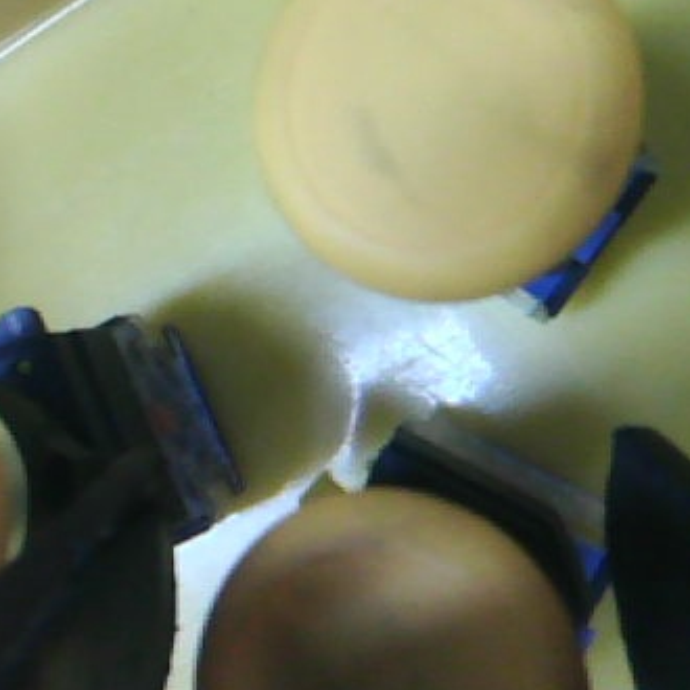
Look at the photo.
Getting the TCP in line with the yellow button near column 448, row 101 takes 0 centimetres right and 5 centimetres up.
